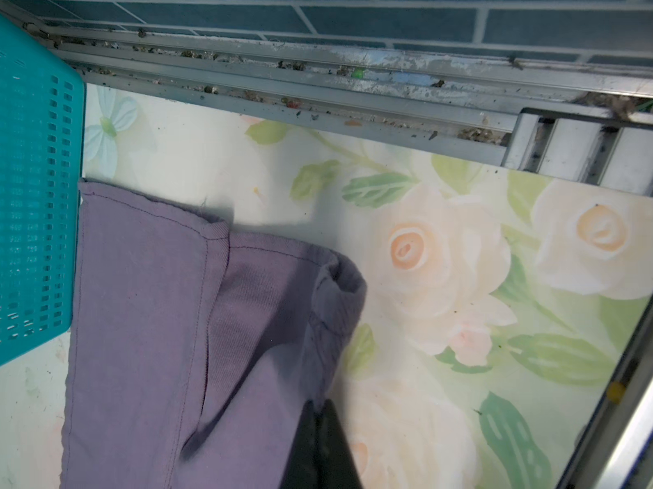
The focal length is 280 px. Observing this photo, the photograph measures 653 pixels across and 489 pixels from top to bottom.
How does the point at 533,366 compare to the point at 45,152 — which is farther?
the point at 45,152

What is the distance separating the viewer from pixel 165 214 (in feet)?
0.862

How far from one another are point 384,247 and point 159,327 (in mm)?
236

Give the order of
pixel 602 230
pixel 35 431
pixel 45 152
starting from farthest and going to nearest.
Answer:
pixel 35 431
pixel 45 152
pixel 602 230

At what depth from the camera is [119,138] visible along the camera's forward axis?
29.1cm

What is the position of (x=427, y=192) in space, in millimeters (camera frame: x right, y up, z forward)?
(65, 31, 185)

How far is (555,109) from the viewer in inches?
7.74

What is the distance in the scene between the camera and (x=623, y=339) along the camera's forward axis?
153 millimetres

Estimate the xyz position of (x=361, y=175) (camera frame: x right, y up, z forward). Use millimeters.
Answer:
(24, 45, 200)

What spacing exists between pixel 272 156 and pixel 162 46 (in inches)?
9.49

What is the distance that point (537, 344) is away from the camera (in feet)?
0.543

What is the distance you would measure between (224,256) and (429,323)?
165 mm

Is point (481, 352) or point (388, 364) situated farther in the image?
point (388, 364)

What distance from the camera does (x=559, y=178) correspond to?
0.529ft

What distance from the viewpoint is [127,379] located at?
0.292m

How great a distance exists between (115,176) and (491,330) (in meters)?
0.377

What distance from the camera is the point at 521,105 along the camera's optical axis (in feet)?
0.667

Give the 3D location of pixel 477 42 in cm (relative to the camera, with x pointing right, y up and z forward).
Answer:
(10.3, 13.0, 20.0)

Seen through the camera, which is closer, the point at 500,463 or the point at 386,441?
the point at 500,463

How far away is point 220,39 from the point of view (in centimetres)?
29.8

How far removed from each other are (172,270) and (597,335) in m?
0.315

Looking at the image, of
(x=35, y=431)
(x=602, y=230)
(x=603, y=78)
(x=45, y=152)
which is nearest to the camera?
(x=602, y=230)

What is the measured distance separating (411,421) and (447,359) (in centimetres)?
4.9
